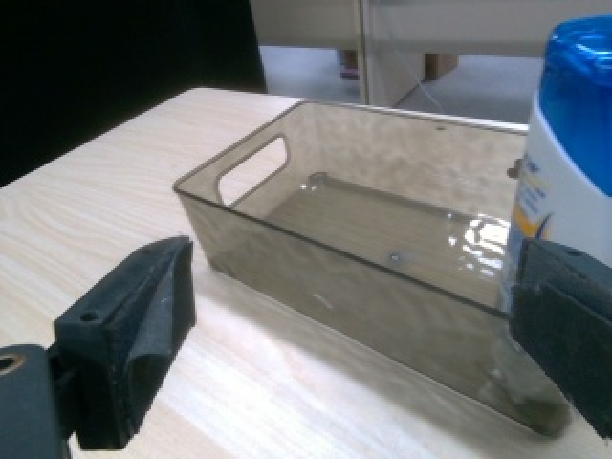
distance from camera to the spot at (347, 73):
2.325 m
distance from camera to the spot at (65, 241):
0.395 m
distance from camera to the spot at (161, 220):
0.396 m
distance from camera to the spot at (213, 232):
0.285 m
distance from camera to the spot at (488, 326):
0.170 m
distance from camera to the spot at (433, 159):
0.330 m
